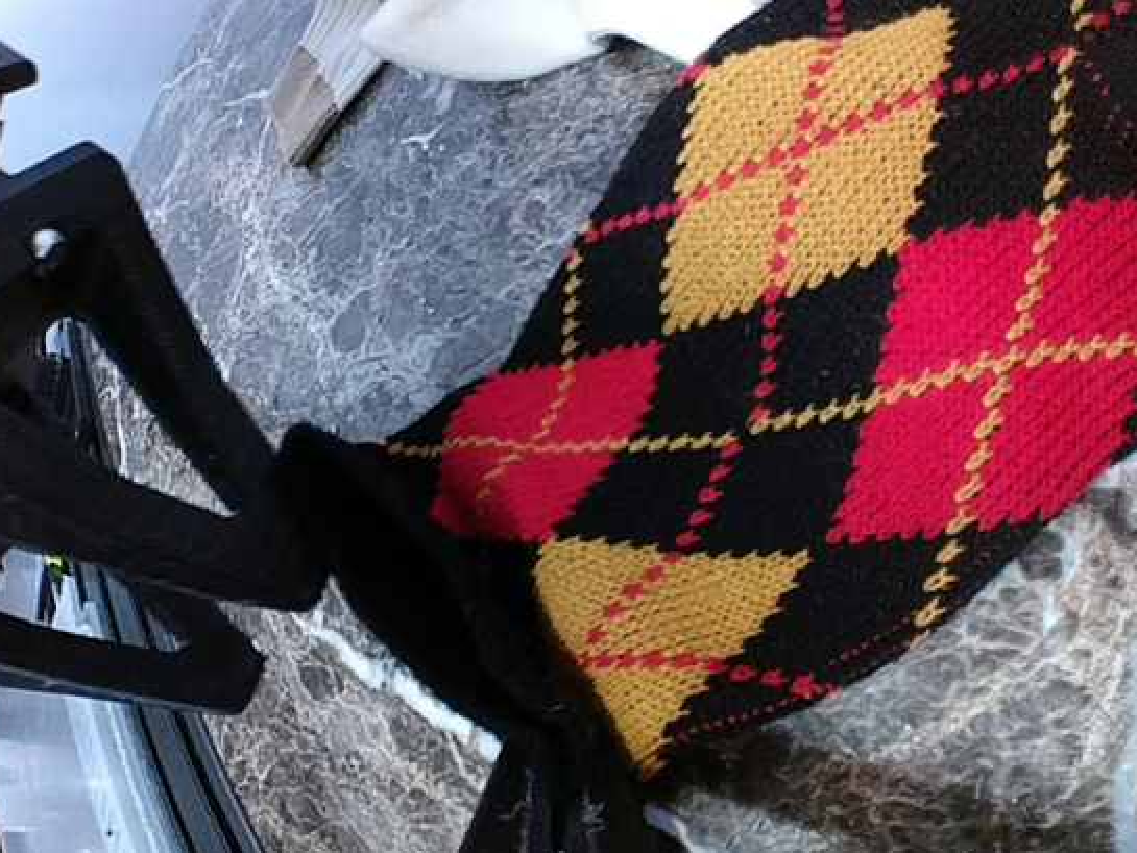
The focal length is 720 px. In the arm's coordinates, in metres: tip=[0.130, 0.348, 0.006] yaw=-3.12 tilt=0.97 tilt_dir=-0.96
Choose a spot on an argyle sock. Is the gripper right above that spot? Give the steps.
Argyle sock: at (906, 267)
Going straight down, the gripper lands at: (586, 755)
Offset right in the picture ≈ 0.055 m
Offset up in the picture ≈ 0.058 m
Picture right, in the arm's axes = (cos(yaw), sin(yaw)) = (cos(-3.12), sin(-3.12)) = (-1.000, -0.022)
Picture up, in the arm's axes = (-sin(yaw), cos(yaw)) = (0.022, -1.000)
Move = offset right × picture right + offset up × picture up = 0.055 × (-1.000, -0.022) + 0.058 × (0.022, -1.000) = (-0.054, -0.059) m
Target = tip + move = (0.130, 0.348) + (-0.054, -0.059) = (0.076, 0.289) m
Length of the move = √((-0.054)² + (-0.059)²) = 0.080 m
Lined up (within 0.02 m)? 0.080 ≥ 0.02, so no
